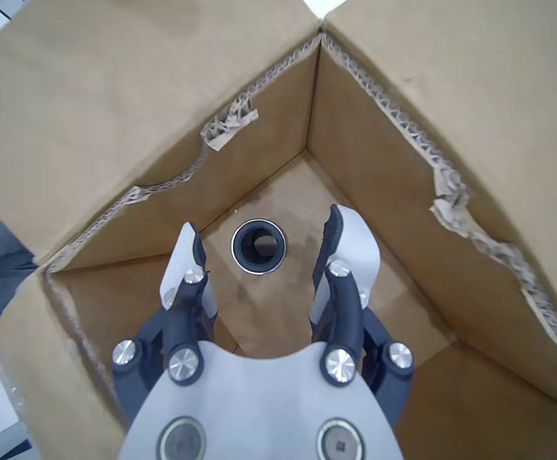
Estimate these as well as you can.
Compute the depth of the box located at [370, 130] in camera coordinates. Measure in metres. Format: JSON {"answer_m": 0.125}
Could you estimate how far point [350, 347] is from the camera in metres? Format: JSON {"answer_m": 0.059}
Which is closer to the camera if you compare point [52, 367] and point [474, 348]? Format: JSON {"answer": "point [52, 367]"}
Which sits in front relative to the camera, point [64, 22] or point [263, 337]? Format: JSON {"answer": "point [64, 22]"}
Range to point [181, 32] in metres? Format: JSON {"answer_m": 0.103}
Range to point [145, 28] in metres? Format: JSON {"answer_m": 0.102}
